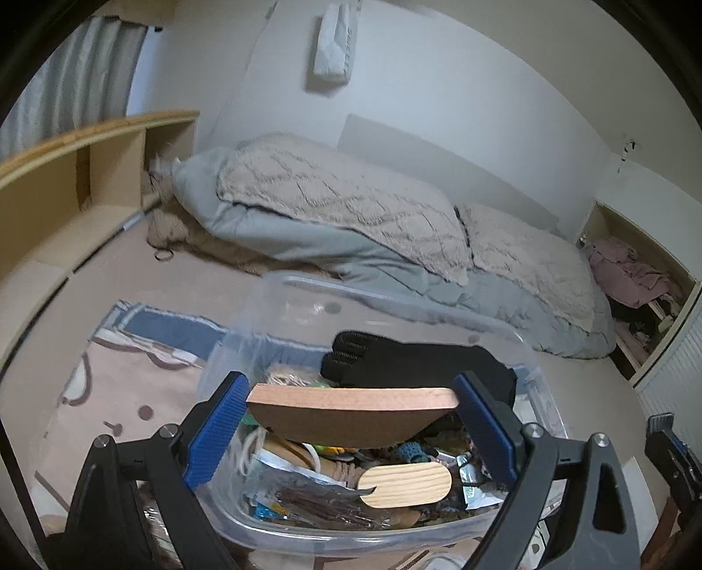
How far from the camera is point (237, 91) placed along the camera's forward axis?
2.284 feet

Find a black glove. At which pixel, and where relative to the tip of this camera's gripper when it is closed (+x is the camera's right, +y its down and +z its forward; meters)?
(408, 361), offset (0.067, 0.033, 0.159)

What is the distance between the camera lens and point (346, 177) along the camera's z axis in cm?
65.8

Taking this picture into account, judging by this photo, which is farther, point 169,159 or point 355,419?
point 169,159

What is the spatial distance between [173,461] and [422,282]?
25.46 inches

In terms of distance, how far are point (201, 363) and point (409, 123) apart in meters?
0.991

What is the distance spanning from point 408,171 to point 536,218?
0.717 meters

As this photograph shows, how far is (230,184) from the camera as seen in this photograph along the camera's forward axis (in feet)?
1.775

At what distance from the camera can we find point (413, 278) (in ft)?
2.117

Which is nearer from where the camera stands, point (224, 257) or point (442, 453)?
point (442, 453)

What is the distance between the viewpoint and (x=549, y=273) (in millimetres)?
766

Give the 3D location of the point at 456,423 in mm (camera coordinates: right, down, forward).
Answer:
(117, 134, 255)

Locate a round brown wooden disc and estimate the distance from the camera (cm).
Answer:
(351,415), 10.2 cm

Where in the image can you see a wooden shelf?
(78,175)

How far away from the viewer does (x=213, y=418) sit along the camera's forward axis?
0.258 ft

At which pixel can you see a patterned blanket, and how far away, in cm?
[132,377], 29.2 cm

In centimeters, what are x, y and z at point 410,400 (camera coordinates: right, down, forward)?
(2.4, 3.9, 10.0)

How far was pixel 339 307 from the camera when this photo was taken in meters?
0.317

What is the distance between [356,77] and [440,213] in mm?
591

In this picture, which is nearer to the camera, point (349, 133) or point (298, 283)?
point (298, 283)

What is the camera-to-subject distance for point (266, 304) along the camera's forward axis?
0.878 feet

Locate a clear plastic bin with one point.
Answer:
(281, 532)
